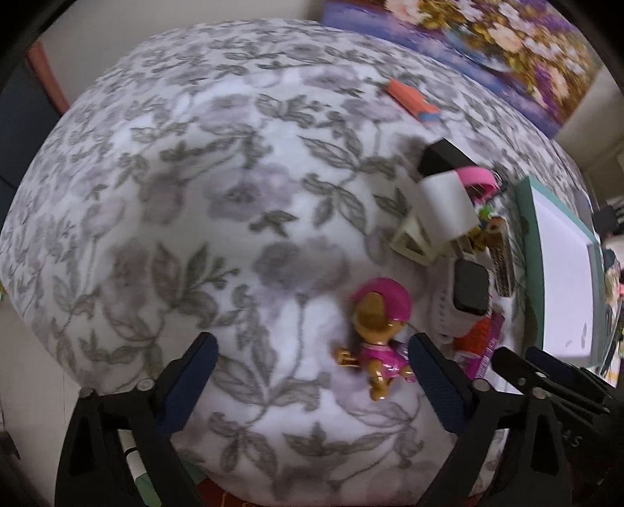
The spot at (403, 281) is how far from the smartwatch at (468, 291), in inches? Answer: 2.1 in.
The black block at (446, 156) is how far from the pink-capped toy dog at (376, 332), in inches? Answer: 6.4 in.
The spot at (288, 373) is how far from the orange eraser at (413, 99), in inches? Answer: 11.9 in.
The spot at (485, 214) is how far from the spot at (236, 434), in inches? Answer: 10.2 in.
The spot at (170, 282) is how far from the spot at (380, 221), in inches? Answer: 6.7 in.
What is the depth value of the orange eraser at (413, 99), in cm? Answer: 20.8 cm.
